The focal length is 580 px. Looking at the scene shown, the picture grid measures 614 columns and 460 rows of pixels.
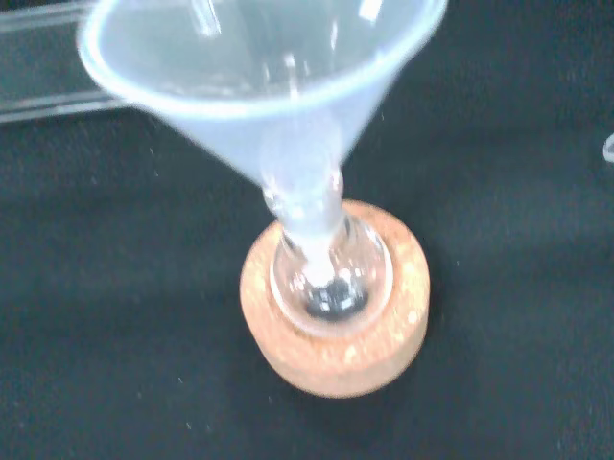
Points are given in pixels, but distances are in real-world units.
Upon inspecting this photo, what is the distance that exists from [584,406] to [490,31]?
22.2 centimetres

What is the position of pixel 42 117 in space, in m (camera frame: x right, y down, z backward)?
(-0.163, -0.070, -0.361)

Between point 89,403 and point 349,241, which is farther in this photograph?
point 89,403

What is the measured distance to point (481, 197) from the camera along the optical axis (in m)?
0.286

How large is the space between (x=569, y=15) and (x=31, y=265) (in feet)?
1.084

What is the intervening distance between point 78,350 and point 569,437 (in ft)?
0.692

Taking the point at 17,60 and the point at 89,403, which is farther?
the point at 17,60

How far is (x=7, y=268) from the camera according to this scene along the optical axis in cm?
30.2

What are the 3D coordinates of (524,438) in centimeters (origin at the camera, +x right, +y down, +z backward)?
(8.2, 7.9, -22.5)

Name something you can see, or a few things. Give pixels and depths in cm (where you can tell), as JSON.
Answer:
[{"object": "bulb", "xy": [331, 278], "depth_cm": 21.9}, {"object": "funnel stem", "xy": [305, 206]}]

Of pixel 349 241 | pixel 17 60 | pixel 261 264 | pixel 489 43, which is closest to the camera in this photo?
pixel 349 241

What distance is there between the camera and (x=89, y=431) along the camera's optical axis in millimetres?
249

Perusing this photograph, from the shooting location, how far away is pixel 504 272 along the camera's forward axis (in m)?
0.263

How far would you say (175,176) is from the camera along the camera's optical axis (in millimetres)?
320

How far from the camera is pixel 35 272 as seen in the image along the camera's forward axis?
0.298 metres

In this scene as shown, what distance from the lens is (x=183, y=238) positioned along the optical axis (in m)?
0.297

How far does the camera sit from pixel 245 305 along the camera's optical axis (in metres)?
0.238

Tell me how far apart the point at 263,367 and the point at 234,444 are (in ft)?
0.108
